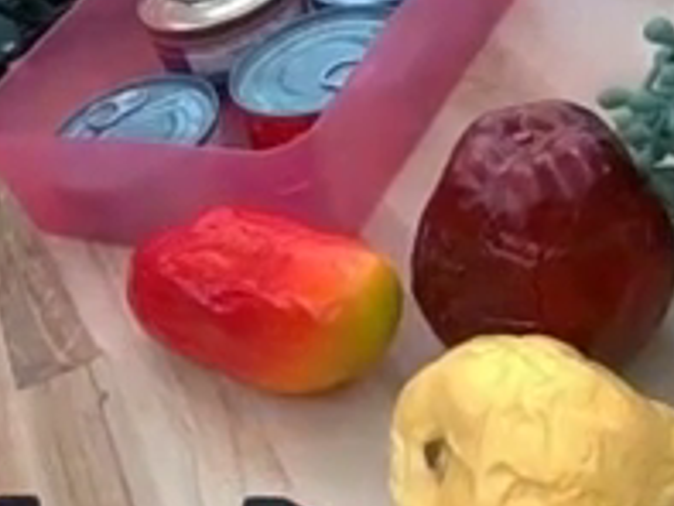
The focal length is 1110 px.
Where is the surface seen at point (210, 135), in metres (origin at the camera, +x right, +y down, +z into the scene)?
(-0.058, -0.053, 0.514)

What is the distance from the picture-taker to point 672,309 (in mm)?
414

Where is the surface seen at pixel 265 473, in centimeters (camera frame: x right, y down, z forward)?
(-2.5, 7.7, 39.4)

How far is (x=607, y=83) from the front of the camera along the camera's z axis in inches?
20.62

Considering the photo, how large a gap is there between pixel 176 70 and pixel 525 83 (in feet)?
0.550

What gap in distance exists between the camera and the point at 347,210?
0.467 metres

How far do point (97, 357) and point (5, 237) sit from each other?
119 millimetres

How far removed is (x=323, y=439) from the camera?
1.311 feet

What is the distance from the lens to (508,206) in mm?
358

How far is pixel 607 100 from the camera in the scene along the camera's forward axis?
0.419 metres

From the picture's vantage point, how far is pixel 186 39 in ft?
1.867

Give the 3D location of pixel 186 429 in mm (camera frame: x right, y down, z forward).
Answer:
(-56, 66, 418)

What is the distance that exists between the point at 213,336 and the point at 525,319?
108 millimetres

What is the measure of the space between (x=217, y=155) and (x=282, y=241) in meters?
0.054

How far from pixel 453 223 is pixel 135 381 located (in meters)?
0.149

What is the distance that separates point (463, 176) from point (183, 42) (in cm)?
24.5

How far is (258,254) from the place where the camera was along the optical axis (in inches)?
15.79

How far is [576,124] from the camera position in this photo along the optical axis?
0.369 meters
